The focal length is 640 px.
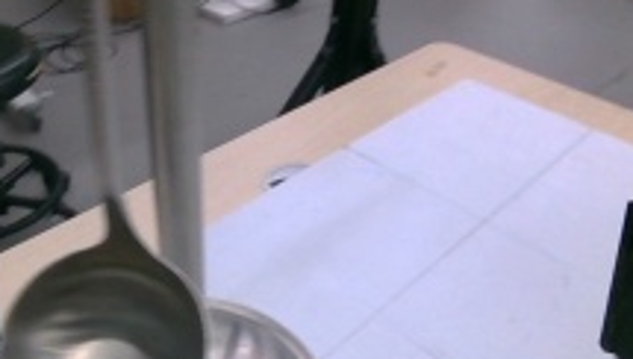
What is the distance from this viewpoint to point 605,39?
2.551 meters

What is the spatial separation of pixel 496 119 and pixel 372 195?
18.0 centimetres

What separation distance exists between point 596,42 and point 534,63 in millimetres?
348

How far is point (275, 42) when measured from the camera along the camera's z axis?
2.304 metres

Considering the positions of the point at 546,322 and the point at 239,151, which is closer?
the point at 546,322

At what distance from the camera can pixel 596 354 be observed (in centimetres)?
39.3

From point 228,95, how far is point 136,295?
1.793 meters

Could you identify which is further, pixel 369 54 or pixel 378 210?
pixel 369 54

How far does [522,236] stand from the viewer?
0.475m

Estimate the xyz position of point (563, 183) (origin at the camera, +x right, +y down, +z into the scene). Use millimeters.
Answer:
(194, 4, 536)

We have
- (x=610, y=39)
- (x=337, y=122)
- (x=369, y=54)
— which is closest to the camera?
(x=337, y=122)

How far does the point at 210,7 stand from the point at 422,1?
35.95 inches

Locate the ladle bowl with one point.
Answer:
(98, 354)

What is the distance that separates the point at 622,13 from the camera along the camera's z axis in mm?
2794

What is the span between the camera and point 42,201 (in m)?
1.254

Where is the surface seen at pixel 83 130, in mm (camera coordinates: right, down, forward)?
(-646, -135, 1709)

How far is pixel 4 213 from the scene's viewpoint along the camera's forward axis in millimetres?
1240

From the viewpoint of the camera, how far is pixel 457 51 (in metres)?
0.771
